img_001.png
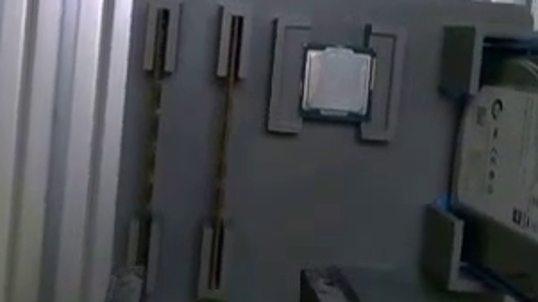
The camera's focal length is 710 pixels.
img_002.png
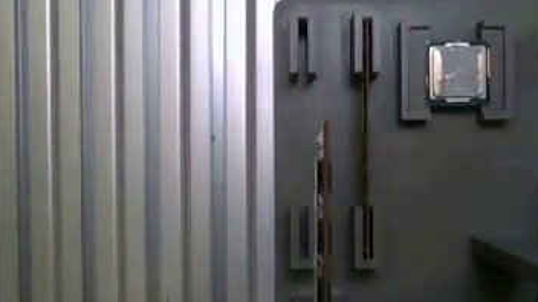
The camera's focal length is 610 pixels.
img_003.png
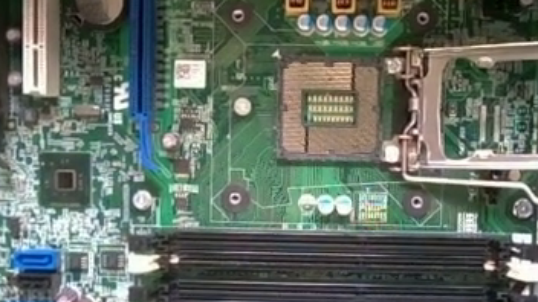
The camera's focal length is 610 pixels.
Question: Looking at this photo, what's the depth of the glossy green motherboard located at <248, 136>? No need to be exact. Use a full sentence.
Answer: The distance between the camera and the glossy green motherboard located at <248, 136> comes out to 25 cm.

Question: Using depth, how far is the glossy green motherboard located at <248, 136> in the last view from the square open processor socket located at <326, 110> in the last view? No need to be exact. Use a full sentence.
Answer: The distance of the glossy green motherboard located at <248, 136> in the last view from the square open processor socket located at <326, 110> in the last view is about 3 cm.

